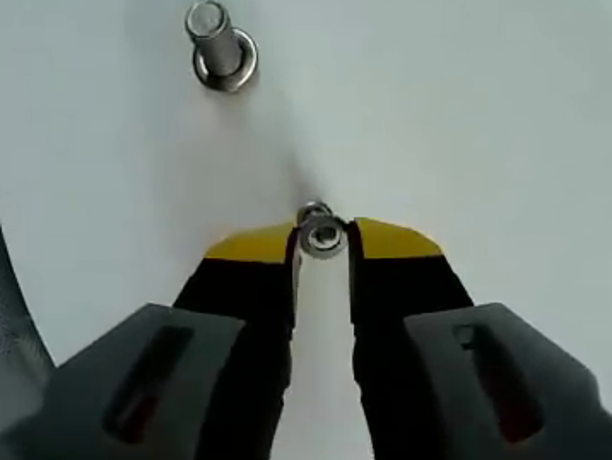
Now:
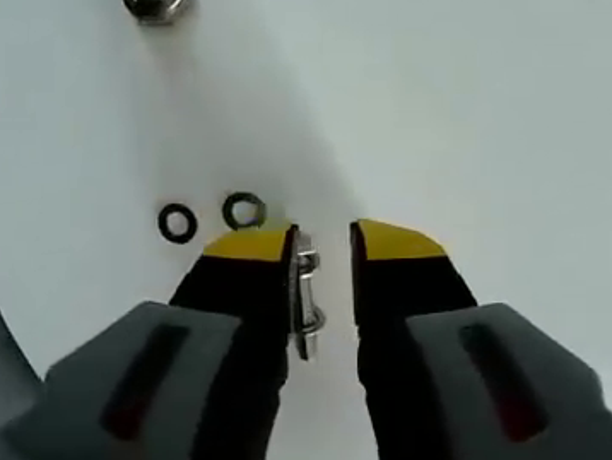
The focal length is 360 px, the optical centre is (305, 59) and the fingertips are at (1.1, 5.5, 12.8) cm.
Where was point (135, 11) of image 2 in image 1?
[203, 77]
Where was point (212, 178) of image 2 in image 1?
[248, 217]
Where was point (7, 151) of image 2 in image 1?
[52, 170]
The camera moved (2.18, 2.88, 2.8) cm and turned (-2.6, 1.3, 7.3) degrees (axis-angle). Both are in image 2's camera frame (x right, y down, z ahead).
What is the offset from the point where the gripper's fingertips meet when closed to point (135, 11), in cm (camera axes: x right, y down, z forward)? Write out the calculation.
Same point in image 1: (203, 77)
Lens distortion: too large to triangulate
Depth by eye ≈ 16.2 cm
Right of the camera ≈ -8.3 cm
Down from the camera ≈ -2.4 cm
Offset = (right, down, depth) - fingertips = (-8.3, -2.4, 16.2) - (1.1, 5.5, 12.8) = (-9.4, -7.9, 3.4) cm
Is that point where the fingertips would close? no
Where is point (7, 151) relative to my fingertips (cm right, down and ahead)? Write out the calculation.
Same point in image 1: (52, 170)
Lens distortion: too large to triangulate
Depth by eye ≈ 15.5 cm
Right of the camera ≈ -17.9 cm
Down from the camera ≈ 5.5 cm
Offset = (right, down, depth) - fingertips = (-17.9, 5.5, 15.5) - (1.1, 5.5, 12.8) = (-19.0, 0.0, 2.7) cm
Is that point where the fingertips would close? no
